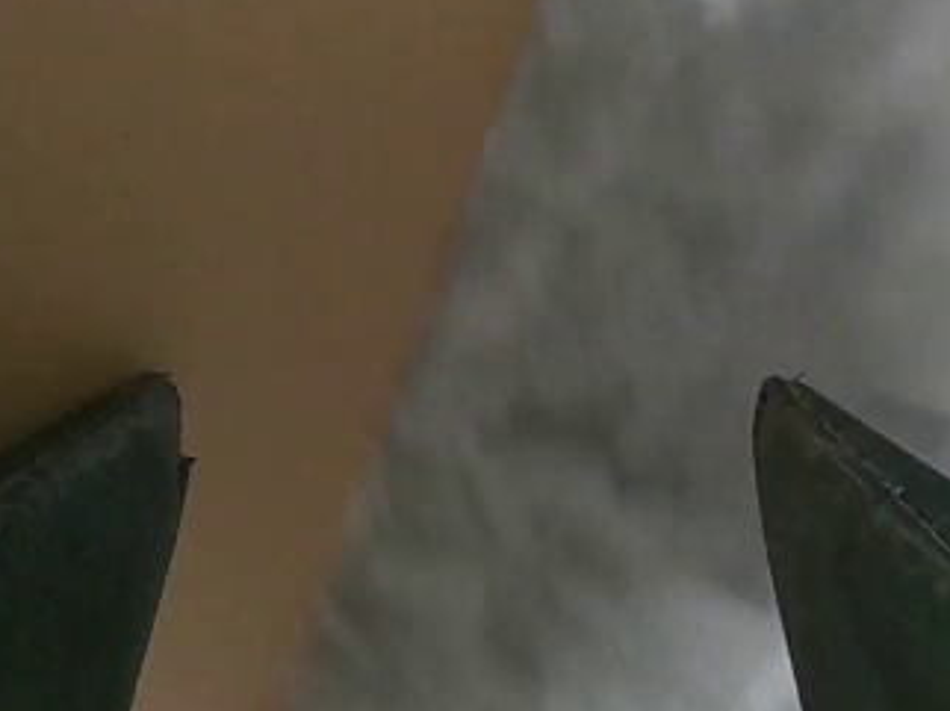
L/R offset to the box at (22,39) from the tips? (in mm)

left by 44

How much reach is still needed along the approach axis to get level with the box at (22,39)? (in mm)

10

